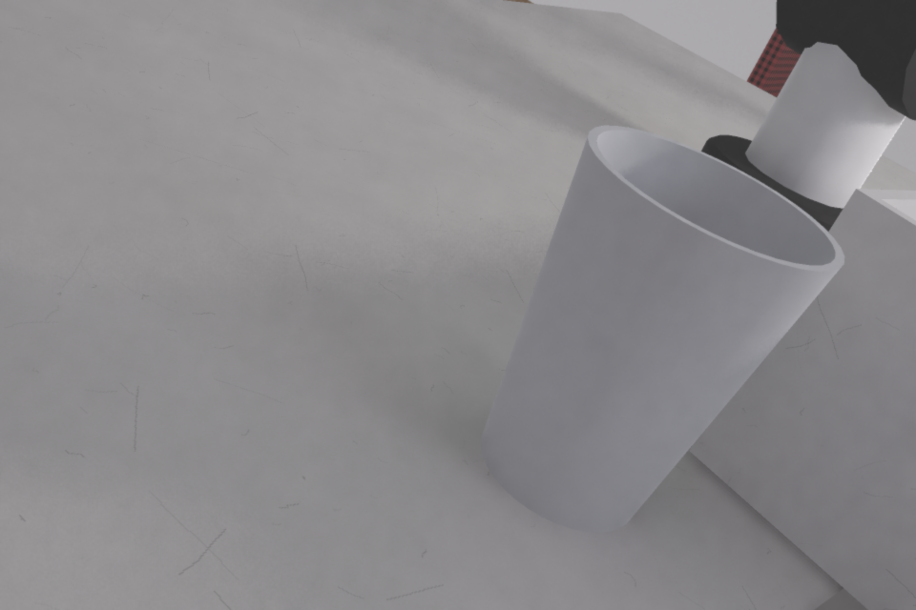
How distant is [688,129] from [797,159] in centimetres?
21.5

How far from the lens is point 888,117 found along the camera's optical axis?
0.66m

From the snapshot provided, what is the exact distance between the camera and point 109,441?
0.28 m

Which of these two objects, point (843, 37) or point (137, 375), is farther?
point (843, 37)

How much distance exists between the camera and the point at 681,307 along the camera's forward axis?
276 millimetres

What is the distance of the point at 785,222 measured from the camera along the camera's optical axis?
1.071 ft

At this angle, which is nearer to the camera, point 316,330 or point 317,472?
point 317,472

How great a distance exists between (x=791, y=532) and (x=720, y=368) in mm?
112

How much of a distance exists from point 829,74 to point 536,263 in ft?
0.96

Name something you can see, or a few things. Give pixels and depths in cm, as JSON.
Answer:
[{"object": "cup", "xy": [644, 323], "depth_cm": 28.2}]

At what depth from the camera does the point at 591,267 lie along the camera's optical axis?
0.944 feet

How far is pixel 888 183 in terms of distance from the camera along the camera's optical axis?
40.82 inches

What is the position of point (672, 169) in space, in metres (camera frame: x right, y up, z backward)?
(0.072, 0.046, -0.339)

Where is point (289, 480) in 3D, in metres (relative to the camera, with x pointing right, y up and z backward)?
(-0.049, -0.052, -0.293)

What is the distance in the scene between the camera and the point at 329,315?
0.38 meters

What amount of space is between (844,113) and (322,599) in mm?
537

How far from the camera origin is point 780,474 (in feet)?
1.21
